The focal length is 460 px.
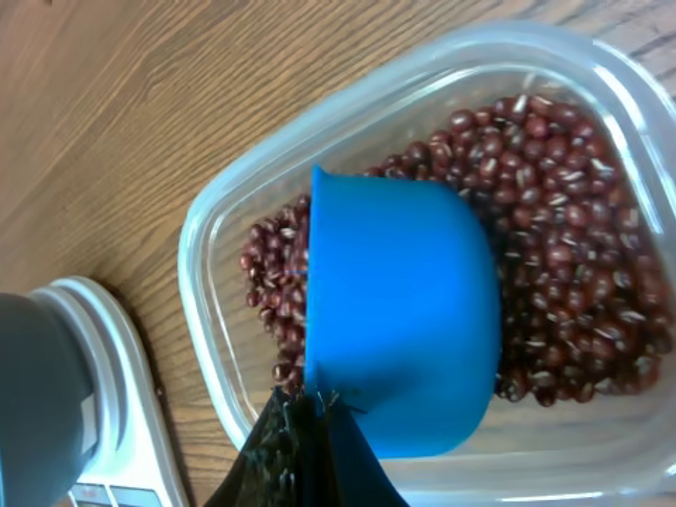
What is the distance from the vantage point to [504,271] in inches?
5.61

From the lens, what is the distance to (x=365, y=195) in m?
0.121

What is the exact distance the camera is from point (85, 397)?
0.281 m

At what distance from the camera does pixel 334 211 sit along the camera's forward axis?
0.115 metres

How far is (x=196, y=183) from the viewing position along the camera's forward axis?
27.1 cm

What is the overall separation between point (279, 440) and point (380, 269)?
0.166ft

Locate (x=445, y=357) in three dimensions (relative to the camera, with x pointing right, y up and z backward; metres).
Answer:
(0.025, -0.024, -0.108)

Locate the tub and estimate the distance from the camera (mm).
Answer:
[217,231], 168 mm

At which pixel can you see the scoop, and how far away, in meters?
[400,324], 0.107 meters

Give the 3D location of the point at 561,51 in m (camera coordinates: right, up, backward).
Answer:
(0.045, 0.041, -0.094)

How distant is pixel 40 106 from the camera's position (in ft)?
1.212

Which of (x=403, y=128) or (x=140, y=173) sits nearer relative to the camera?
(x=403, y=128)

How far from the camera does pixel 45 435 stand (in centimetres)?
25.2

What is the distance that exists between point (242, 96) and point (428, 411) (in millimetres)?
194

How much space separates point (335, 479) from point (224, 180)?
4.53 inches

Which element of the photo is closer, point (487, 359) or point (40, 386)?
point (487, 359)

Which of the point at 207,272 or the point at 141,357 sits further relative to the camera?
the point at 141,357

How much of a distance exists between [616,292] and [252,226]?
11.8cm

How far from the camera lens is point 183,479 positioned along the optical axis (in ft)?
1.035
